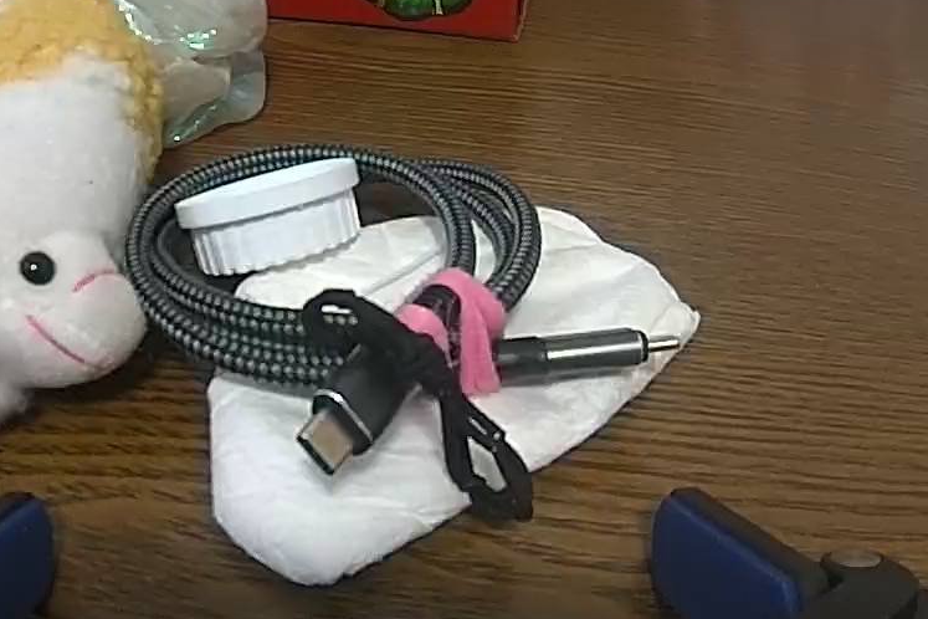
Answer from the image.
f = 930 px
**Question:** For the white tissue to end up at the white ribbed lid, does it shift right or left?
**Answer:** Left.

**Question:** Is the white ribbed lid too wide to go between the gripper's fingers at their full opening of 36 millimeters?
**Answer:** No.

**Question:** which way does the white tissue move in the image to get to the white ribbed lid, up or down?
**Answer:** Up.

